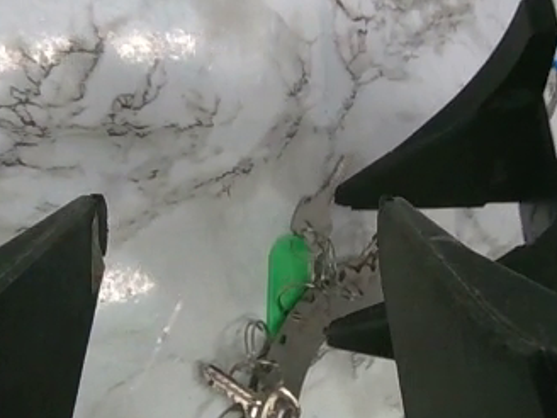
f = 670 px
my fingertips and the silver key located at (272,412): how far apart? approx. 16.4 cm
